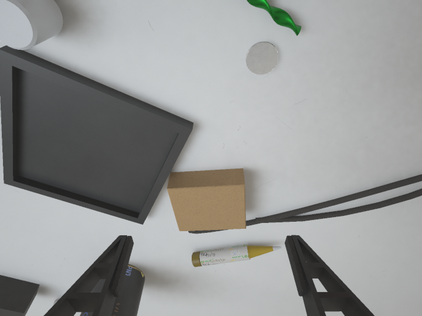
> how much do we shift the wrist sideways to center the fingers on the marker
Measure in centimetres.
2 cm right.
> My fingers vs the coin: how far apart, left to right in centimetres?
4 cm right to line up with the coin.
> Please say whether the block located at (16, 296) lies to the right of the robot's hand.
No
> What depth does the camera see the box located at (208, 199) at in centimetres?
The camera is 23 cm from the box located at (208, 199).
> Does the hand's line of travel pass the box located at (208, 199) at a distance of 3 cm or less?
No
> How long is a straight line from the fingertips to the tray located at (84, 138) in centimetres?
About 15 cm straight-line.
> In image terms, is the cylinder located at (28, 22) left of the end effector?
Yes
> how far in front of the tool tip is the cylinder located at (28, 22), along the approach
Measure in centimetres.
Approx. 8 cm.
